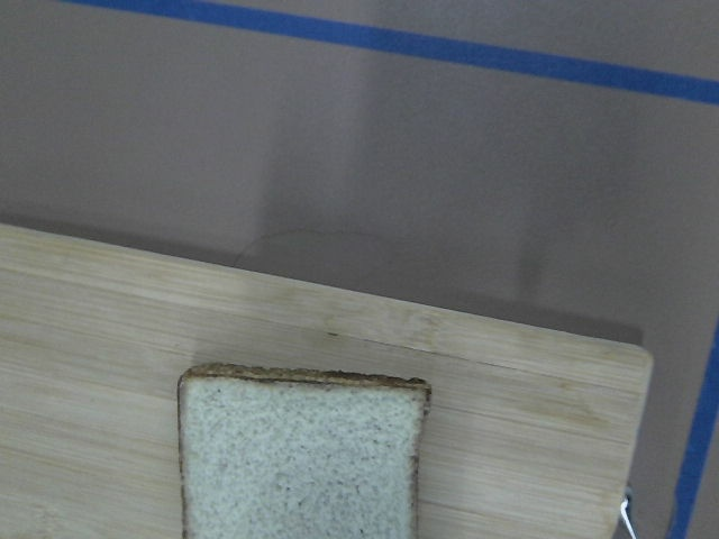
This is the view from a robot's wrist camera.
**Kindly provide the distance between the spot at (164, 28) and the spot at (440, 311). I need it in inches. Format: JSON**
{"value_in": 7.4}

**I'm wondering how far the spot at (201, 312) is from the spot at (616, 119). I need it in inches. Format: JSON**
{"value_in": 8.1}

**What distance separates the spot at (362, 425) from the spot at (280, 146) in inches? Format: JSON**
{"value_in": 5.3}

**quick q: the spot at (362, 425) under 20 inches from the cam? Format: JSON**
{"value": true}

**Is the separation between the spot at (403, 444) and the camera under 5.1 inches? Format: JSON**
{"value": false}

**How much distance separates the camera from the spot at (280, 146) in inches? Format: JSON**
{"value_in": 9.7}

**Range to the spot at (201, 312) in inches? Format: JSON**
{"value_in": 9.4}

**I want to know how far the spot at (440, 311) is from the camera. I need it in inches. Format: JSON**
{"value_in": 9.1}

